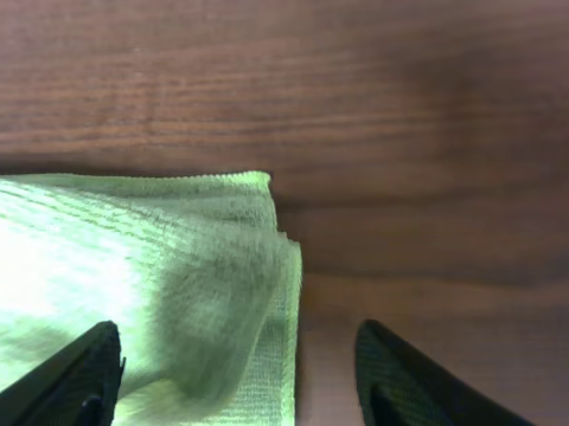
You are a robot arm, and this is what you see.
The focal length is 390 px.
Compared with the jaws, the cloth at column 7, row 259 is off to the left.
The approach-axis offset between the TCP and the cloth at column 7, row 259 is 2.3 inches.
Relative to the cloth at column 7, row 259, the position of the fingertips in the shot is lower.
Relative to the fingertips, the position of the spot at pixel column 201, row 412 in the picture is lower.
